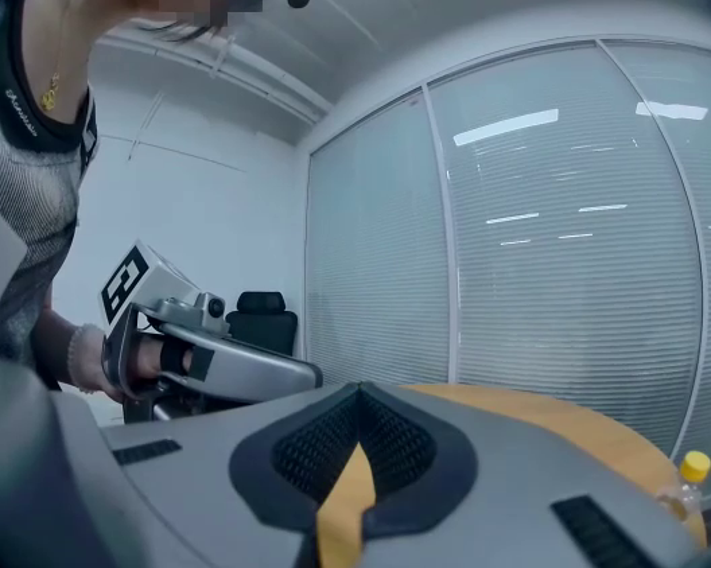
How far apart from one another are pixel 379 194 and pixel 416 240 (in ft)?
1.242

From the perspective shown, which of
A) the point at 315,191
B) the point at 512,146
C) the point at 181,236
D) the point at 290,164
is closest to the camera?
the point at 512,146

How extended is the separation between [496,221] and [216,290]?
66.84 inches

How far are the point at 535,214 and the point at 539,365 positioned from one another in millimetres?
579

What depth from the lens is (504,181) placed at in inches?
26.74

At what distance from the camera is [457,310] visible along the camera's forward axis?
810mm

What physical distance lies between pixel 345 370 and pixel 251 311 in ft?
2.597

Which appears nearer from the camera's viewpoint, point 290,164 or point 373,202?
point 373,202

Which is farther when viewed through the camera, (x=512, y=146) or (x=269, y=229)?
(x=269, y=229)

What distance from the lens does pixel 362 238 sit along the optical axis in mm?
1174

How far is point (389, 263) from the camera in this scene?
1047mm

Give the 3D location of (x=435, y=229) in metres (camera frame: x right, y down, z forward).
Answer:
(0.373, -0.254, 0.888)

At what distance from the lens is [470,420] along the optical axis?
0.061 m

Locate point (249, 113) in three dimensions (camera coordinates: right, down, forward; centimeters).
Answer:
(-98.1, -157.4, 142.2)

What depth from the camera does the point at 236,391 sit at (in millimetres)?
102

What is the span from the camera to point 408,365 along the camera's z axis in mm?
947

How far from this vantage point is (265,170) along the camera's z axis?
5.086 ft
